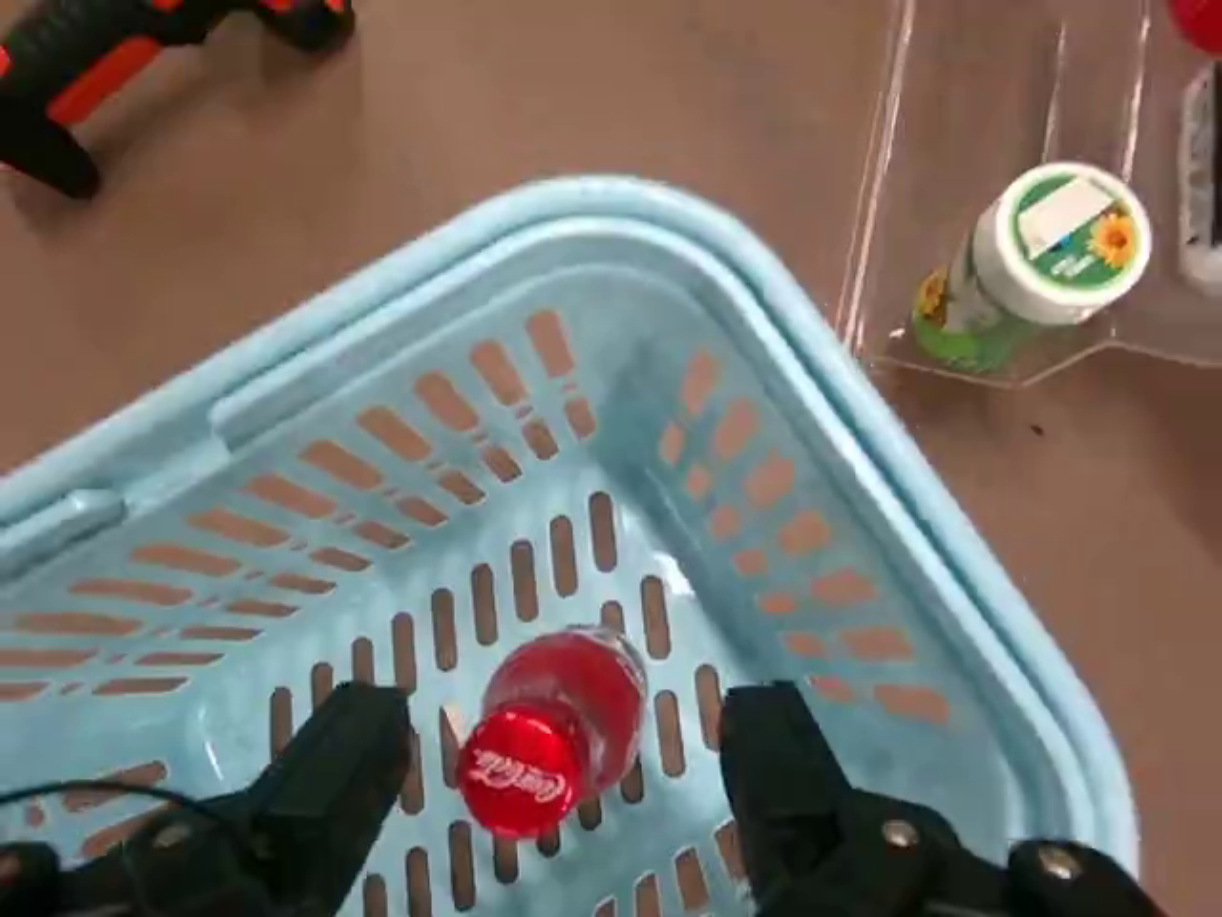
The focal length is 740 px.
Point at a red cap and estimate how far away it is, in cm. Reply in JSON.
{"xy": [524, 763], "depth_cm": 15.6}
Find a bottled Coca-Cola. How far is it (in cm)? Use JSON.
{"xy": [554, 740], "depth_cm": 15.8}
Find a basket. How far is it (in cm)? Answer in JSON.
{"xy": [579, 409], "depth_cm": 30.0}
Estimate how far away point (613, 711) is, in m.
0.21
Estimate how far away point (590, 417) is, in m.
0.32
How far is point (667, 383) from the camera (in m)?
0.26
